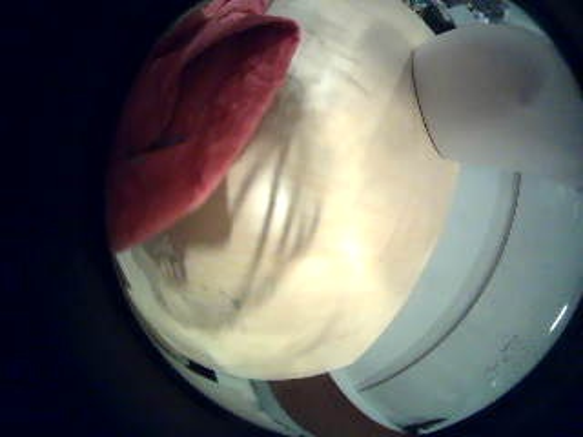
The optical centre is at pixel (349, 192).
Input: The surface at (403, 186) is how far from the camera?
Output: ~119 mm
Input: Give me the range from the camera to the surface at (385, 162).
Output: ~102 mm
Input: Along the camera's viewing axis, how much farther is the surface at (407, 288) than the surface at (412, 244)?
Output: ~32 mm
